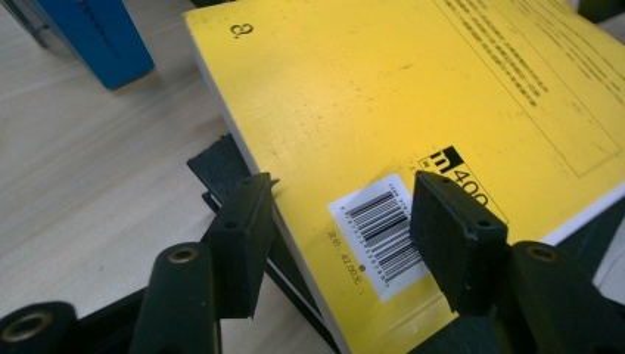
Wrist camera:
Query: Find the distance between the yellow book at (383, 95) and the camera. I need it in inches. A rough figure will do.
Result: 5
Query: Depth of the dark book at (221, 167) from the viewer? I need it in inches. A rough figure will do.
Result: 5
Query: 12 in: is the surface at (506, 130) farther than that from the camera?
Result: No.
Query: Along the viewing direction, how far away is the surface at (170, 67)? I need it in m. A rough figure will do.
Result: 0.18
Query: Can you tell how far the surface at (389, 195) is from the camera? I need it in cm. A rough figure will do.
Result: 10
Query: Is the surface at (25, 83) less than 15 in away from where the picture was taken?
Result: Yes.
